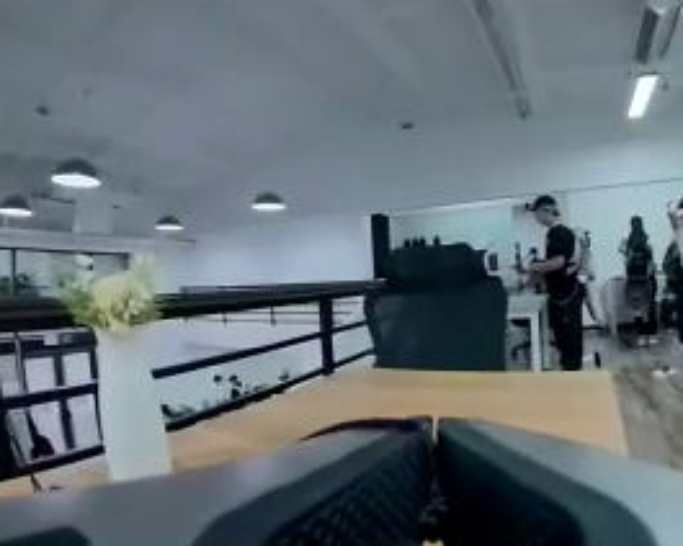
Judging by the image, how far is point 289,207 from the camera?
18.906 ft

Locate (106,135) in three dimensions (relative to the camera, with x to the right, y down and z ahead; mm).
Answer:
(-3605, -1936, 5486)

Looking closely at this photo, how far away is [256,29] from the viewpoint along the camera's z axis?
3422 mm

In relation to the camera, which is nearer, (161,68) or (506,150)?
(161,68)

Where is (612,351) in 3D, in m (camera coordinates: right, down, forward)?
(2.814, 0.929, 3.479)

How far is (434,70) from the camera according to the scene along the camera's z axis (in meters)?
4.10

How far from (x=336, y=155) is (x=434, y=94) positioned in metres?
1.75

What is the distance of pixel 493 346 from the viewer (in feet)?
4.06

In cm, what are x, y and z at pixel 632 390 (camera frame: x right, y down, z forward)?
(217.0, 98.7, 242.1)

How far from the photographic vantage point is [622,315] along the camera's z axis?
154.15 inches

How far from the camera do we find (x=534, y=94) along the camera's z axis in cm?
428.9

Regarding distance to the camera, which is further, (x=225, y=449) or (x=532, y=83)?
(x=532, y=83)

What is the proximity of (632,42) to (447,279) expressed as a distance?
3.82 metres

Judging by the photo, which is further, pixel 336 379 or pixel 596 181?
pixel 596 181

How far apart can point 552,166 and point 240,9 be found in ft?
13.84

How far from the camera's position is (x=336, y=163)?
5640 millimetres

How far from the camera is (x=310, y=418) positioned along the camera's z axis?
82.4 centimetres

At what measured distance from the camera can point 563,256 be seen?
258.9 cm

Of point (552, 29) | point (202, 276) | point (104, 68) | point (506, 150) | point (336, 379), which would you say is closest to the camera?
point (336, 379)

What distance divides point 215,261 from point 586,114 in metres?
5.86

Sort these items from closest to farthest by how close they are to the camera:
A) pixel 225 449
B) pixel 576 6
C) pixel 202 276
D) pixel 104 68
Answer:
pixel 225 449 < pixel 576 6 < pixel 104 68 < pixel 202 276

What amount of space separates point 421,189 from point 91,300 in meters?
5.03

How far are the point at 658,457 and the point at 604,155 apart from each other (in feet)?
14.05
